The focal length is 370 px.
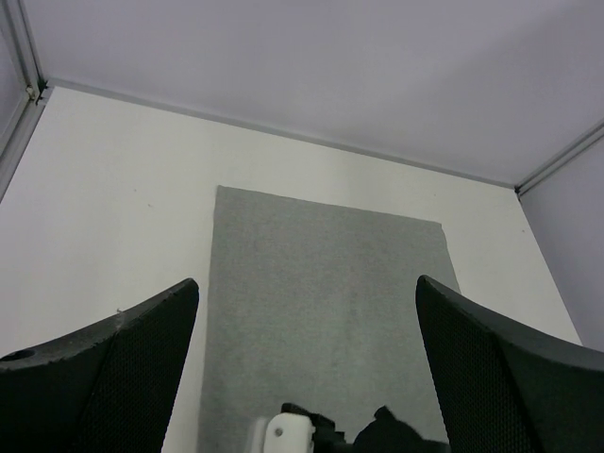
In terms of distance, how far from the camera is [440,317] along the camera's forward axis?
11.8 cm

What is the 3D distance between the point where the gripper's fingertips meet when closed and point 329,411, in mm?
458

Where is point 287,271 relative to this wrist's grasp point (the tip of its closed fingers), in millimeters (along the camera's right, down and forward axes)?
(-32, 54, 474)

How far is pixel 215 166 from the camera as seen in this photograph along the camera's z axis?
26.72 inches

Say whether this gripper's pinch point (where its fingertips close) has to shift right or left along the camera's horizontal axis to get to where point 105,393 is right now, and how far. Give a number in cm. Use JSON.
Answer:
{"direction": "left", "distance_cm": 4.3}

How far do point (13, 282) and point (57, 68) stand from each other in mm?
389

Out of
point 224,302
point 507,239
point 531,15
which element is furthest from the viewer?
point 507,239

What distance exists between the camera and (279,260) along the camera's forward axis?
62.8cm

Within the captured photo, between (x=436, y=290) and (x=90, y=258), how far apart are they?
0.529 meters

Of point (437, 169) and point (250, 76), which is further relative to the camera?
point (437, 169)

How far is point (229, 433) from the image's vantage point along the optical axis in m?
0.475

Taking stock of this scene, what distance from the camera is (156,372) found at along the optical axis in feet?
0.351

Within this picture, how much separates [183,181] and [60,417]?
606mm

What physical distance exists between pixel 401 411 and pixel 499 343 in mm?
564

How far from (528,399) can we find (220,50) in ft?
2.238

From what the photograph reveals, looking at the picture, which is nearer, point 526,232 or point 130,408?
point 130,408

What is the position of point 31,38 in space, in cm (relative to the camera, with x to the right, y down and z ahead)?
(-43.8, -30.2, 58.2)

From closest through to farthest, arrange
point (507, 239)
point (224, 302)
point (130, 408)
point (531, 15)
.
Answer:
point (130, 408)
point (224, 302)
point (531, 15)
point (507, 239)

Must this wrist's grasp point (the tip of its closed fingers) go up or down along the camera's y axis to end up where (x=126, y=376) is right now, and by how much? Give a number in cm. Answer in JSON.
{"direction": "down", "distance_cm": 1.8}

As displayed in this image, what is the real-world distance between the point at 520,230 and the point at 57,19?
3.399ft

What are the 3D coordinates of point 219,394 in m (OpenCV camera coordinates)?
(-0.117, 0.223, 0.493)

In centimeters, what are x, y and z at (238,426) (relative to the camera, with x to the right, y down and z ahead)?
(-9.0, 26.0, 48.2)

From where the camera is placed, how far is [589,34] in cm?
65.7

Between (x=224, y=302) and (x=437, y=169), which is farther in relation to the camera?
(x=437, y=169)

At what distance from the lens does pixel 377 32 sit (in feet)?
2.054

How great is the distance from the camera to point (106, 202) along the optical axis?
1.867ft

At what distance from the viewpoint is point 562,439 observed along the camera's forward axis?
0.214 feet
